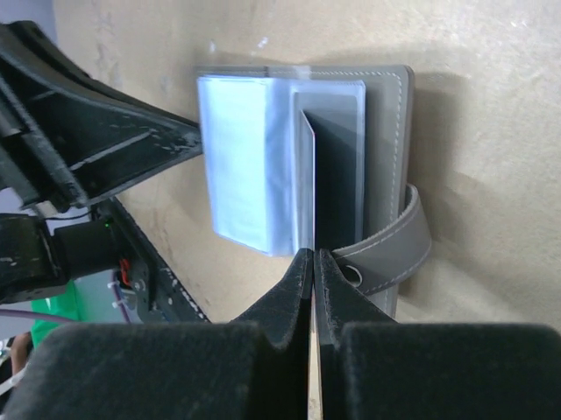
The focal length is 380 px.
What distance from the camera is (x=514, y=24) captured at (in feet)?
0.366

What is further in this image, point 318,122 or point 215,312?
point 215,312

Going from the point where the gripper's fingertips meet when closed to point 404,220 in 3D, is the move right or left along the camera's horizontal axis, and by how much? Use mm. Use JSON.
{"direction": "right", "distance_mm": 30}

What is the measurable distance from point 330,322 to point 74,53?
54.4cm

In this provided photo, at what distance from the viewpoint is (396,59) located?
14.6 centimetres

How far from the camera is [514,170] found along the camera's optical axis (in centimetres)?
12.0

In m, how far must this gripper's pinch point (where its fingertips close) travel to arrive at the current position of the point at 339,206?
0.028

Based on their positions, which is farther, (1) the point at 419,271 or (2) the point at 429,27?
(1) the point at 419,271

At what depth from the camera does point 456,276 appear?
0.144m

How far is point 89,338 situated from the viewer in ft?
0.115

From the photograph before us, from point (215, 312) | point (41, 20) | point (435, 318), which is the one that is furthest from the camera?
point (41, 20)

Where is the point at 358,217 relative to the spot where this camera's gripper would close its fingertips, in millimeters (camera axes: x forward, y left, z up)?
(10, -20, 15)

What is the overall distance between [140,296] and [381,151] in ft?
1.277

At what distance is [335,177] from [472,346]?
135mm

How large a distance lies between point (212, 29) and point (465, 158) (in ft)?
0.601

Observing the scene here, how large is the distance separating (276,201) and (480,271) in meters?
0.103

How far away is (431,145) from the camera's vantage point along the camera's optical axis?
142 mm

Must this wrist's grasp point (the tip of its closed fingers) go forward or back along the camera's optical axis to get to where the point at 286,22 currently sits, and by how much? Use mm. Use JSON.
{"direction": "forward", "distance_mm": 43}

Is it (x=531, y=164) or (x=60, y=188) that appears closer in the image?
(x=531, y=164)

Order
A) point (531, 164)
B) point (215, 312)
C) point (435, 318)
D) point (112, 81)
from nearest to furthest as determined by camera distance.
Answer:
point (531, 164)
point (435, 318)
point (215, 312)
point (112, 81)

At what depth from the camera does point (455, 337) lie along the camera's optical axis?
3.2 centimetres

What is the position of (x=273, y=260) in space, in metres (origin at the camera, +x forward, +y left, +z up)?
(0.245, 0.004, -0.032)

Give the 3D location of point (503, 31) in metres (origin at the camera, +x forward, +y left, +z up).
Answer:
(0.114, -0.071, 0.057)

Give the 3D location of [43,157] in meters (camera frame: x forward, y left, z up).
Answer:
(0.221, 0.129, 0.029)

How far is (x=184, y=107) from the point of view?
29.6cm

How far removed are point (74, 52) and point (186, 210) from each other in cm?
31.4

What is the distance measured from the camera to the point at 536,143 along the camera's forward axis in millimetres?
113
